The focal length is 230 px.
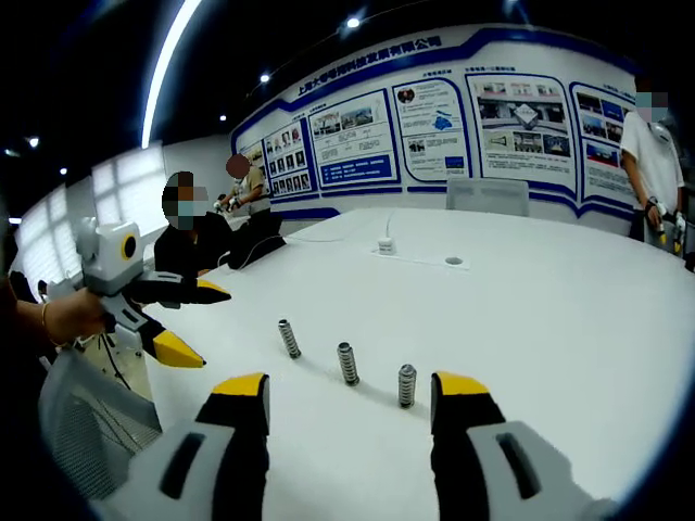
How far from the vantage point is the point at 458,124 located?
5.268 ft

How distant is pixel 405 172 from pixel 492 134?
99.9 cm

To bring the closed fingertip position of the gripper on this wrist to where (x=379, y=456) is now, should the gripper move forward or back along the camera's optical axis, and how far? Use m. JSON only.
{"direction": "forward", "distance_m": 0.024}

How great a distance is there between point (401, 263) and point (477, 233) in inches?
12.45

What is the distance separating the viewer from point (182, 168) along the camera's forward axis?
126.97 inches

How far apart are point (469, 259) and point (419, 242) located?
0.179 metres

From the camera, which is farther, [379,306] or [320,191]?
[320,191]

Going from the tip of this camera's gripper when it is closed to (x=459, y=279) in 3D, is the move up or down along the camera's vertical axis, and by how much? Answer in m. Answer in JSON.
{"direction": "up", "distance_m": 0.040}

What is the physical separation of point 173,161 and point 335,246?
14.935ft

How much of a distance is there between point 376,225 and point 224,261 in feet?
1.888

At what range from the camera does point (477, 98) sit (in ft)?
4.477

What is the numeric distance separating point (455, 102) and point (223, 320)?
2.300 m

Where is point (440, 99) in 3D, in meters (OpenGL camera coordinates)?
(0.824, 1.572, -1.574)

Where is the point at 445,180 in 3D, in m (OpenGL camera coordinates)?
(0.906, 0.843, -1.954)

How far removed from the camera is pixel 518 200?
81.8 cm

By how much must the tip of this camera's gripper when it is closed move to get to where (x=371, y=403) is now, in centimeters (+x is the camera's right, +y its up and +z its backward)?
(1.7, -7.8, -8.2)

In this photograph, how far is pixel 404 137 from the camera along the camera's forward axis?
6.533 ft

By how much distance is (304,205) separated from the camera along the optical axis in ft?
10.938

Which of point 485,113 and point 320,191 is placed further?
point 320,191

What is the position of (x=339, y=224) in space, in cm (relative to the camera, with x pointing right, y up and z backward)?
(-5.3, 19.1, -97.8)

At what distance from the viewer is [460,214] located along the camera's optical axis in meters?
0.892

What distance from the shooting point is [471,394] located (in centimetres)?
7.5

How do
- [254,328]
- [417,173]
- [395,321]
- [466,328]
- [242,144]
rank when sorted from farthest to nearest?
[242,144], [417,173], [254,328], [395,321], [466,328]

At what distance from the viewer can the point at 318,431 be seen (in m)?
0.181

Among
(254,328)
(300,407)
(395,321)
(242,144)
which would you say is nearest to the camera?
(300,407)

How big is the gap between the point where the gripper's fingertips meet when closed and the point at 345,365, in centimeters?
10.6

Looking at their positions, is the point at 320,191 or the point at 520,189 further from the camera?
the point at 320,191
